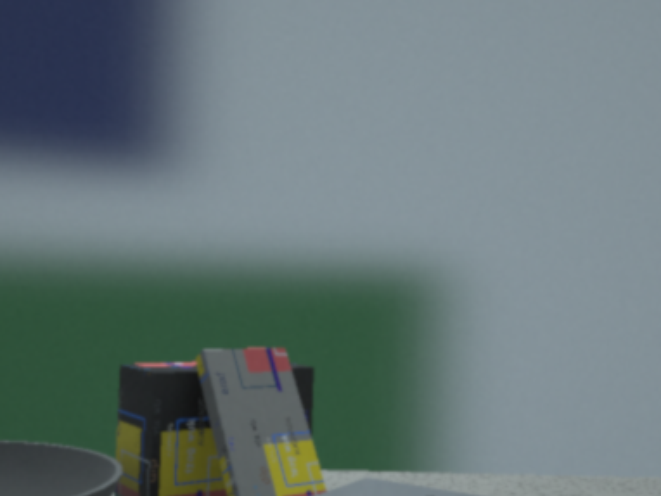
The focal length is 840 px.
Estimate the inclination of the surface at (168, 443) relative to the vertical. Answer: approx. 0°
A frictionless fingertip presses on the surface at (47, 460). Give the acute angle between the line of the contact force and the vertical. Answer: approx. 67°
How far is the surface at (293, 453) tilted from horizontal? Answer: approx. 57°
